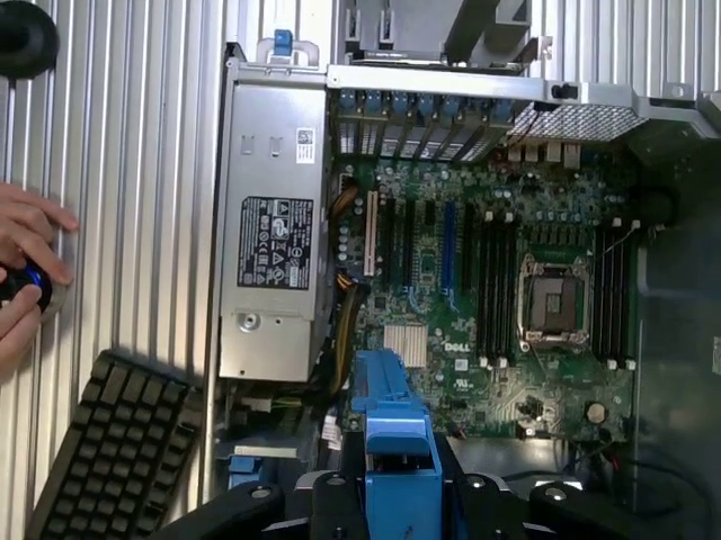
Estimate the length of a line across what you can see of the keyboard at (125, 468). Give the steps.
Physical size: about 12.2 cm
Edges: (62, 442), (176, 489)
Size in pixels = sqrt((176 - 62)^2 + (489 - 442)^2) = 123 px
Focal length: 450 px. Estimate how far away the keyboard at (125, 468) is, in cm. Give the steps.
Depth = focal length * physical size / size in pixels = 450 * 12.2 / 123 = 44.6 cm
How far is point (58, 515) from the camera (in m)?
0.43
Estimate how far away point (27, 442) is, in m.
0.47
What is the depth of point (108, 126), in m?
0.47
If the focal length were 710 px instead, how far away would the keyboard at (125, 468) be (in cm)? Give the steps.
Depth = focal length * physical size / size in pixels = 710 * 12.2 / 123 = 70.4 cm
